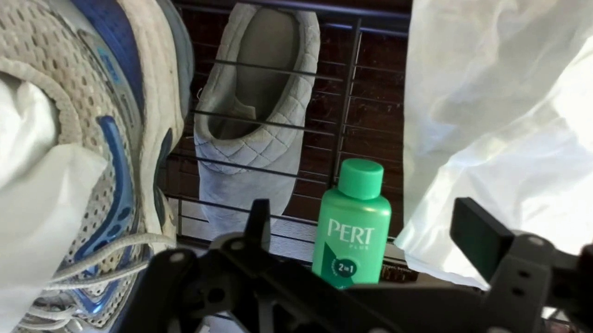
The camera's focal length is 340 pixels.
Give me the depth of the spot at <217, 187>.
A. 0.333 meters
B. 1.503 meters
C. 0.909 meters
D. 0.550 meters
A
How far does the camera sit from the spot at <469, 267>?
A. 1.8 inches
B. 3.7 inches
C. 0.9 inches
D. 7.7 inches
D
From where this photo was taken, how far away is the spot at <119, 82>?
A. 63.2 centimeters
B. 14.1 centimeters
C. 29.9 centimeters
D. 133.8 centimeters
B
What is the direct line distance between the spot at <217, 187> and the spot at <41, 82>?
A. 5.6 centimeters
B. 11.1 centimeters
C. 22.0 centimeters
C
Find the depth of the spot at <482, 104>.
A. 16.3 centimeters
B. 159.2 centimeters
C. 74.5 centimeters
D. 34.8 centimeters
A
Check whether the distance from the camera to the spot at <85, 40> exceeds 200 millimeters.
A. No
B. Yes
A
